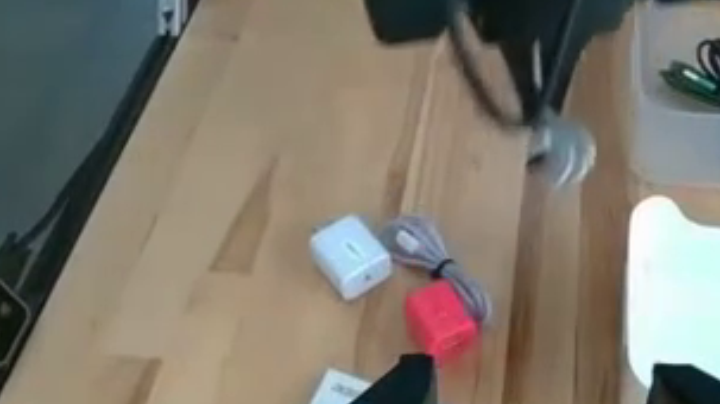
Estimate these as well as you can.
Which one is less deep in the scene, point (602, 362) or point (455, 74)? point (602, 362)
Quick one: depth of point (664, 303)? 48.8 cm
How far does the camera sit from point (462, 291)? 49.4 cm
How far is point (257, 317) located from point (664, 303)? 27.1 cm
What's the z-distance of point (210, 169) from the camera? 61.4 cm
